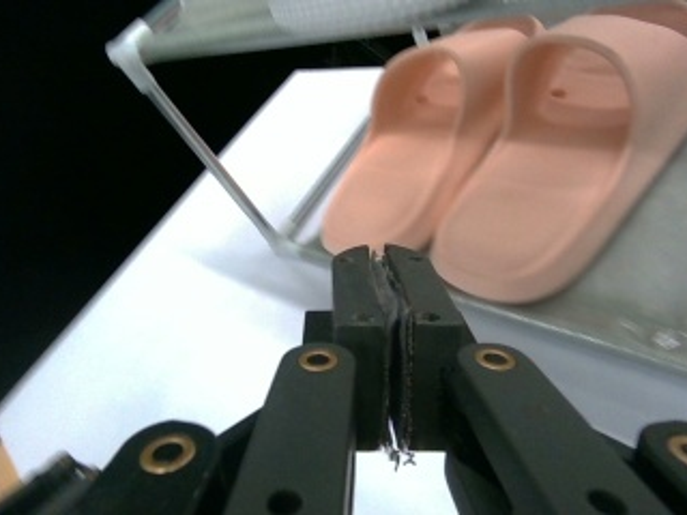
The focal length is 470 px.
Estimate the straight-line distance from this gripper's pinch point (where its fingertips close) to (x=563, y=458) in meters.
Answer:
0.065

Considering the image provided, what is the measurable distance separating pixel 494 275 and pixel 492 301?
0.075 ft

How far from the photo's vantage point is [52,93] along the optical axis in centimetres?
90.2

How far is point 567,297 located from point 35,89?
1.009 meters

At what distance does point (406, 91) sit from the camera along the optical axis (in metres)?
0.370

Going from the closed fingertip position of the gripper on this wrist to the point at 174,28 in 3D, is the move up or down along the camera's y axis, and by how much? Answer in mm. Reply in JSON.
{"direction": "up", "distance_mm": 127}

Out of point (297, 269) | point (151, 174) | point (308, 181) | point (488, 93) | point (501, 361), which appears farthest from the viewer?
point (151, 174)

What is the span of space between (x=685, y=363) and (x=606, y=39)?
0.176 meters

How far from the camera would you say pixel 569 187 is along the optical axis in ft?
0.880

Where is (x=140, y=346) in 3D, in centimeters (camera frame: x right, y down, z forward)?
(-17.4, 7.7, 39.8)

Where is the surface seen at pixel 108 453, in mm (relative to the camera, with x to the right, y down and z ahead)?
(-175, 146, 342)

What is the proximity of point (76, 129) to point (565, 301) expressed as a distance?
3.297 ft

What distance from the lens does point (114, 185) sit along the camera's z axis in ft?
3.393

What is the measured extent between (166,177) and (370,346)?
44.42 inches

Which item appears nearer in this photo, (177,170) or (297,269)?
(297,269)

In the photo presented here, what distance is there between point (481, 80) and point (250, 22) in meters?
0.187

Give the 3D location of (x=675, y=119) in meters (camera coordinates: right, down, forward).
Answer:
(0.192, -0.080, 0.271)

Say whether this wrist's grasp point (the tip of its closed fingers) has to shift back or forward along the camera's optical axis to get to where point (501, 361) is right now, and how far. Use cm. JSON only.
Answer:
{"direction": "back", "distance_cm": 3.9}

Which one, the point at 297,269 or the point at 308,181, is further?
the point at 308,181

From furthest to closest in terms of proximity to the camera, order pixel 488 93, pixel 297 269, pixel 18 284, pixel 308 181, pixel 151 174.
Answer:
pixel 151 174 → pixel 18 284 → pixel 308 181 → pixel 297 269 → pixel 488 93

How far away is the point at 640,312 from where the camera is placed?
239 mm

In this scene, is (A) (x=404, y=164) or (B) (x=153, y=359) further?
(B) (x=153, y=359)

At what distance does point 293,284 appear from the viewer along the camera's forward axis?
36.3 centimetres

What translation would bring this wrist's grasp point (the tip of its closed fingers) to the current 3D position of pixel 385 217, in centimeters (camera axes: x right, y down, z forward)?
(2.1, -3.3, 20.1)

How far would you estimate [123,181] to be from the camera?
1.043 meters

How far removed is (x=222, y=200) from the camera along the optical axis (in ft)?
1.573

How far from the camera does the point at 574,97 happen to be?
0.318 meters
